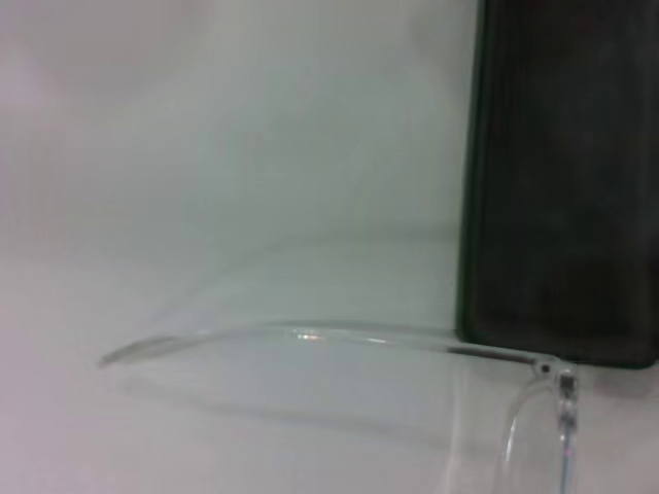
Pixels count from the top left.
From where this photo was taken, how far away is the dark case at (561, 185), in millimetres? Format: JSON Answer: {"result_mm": 227}
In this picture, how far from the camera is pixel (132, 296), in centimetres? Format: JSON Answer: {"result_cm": 23.6}
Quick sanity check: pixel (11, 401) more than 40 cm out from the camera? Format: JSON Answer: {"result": false}
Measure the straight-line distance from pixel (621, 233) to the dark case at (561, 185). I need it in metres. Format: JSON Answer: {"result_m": 0.027}
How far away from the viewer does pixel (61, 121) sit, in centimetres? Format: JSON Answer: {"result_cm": 24.8}
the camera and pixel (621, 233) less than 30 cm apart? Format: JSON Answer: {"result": true}
